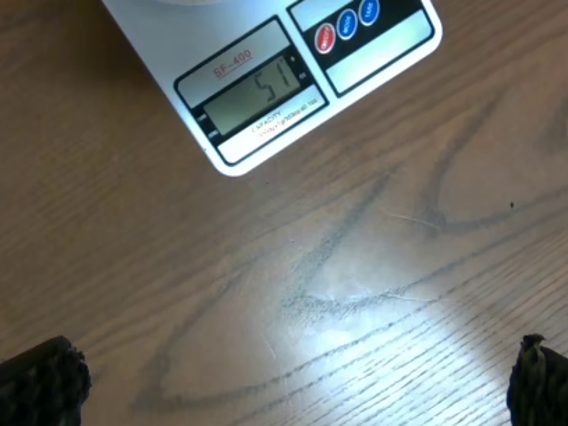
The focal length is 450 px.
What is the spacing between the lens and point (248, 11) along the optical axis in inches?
9.39

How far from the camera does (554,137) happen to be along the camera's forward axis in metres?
0.28

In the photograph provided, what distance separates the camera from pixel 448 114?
0.891 ft

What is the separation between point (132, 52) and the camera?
0.858 feet

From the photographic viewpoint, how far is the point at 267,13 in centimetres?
24.0

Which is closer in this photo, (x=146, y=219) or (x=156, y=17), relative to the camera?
(x=156, y=17)

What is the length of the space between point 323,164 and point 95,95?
0.14 metres

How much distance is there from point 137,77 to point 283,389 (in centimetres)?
20.9

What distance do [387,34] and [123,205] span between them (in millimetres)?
181

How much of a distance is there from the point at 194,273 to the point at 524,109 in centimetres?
22.7

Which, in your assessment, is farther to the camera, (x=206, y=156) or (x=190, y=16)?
(x=206, y=156)

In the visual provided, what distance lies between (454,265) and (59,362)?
0.809ft

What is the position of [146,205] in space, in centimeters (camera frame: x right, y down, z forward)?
(-8.1, -0.5, 27.1)

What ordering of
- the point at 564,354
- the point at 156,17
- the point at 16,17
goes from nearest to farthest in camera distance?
the point at 156,17
the point at 16,17
the point at 564,354

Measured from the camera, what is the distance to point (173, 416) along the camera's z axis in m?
0.29

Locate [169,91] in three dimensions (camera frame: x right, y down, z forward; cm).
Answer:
(-6.1, -6.5, 24.3)

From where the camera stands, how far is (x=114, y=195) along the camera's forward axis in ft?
0.89

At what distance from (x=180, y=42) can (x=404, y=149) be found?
14.2 cm

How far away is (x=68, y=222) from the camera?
0.27m

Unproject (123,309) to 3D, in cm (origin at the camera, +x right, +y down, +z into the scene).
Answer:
(-9.7, 5.9, 27.8)

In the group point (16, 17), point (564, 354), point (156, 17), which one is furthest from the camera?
point (564, 354)

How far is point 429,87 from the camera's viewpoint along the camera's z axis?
26.9 cm

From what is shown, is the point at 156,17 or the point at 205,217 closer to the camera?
the point at 156,17
